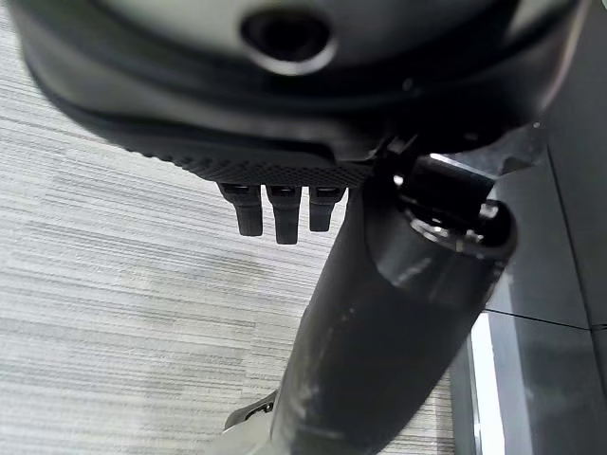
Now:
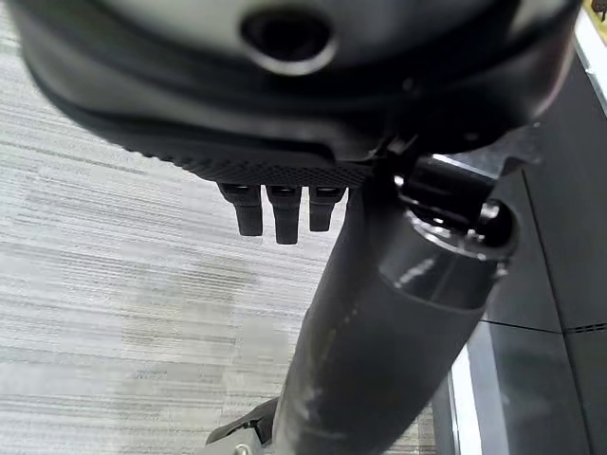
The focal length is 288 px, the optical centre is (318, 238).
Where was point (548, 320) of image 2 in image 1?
[575, 316]
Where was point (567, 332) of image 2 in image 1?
[594, 328]
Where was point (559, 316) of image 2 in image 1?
[586, 312]
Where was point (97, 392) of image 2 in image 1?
[121, 370]
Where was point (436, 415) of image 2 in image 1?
[456, 407]
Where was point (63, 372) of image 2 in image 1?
[88, 348]
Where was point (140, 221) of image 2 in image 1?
[163, 204]
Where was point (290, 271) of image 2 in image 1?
[309, 259]
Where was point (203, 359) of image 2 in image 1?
[223, 342]
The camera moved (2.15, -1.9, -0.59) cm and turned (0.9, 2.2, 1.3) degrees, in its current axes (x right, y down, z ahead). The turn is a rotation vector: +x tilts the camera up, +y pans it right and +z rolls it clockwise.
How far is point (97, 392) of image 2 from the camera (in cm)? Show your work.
Match in image 1: (121, 370)
Lens distortion: small
Corrected for the turn = (121, 370) rotated by (-0.9, -2.2, -1.3) degrees = (106, 384)
Shift in x = 106 - 97 = 9 px, too small to triangulate
Depth ≈ 49.2 cm
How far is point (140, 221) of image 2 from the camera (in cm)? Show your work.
Match in image 1: (163, 204)
Lens distortion: small
Corrected for the turn = (163, 204) rotated by (-0.9, -2.2, -1.3) degrees = (148, 212)
Shift in y = 212 - 221 = -9 px, too small to triangulate
Depth ≈ 62.9 cm
